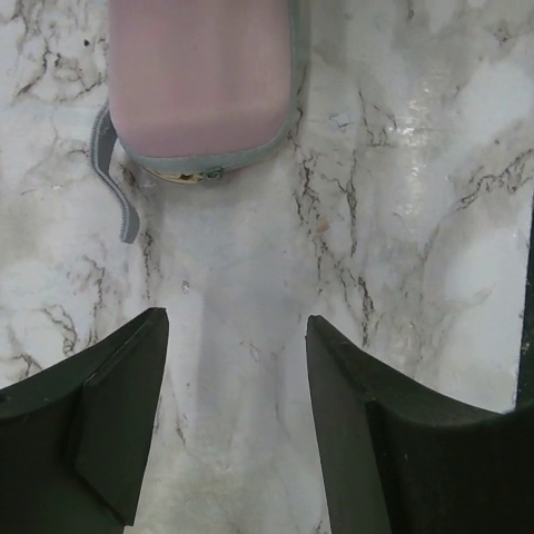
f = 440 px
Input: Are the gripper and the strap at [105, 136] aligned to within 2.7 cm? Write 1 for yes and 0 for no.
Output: 0
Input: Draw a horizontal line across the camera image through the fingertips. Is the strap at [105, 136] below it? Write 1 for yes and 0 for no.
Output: 0
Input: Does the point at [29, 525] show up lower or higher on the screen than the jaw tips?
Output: lower
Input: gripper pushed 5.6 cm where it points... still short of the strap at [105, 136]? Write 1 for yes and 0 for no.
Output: 1
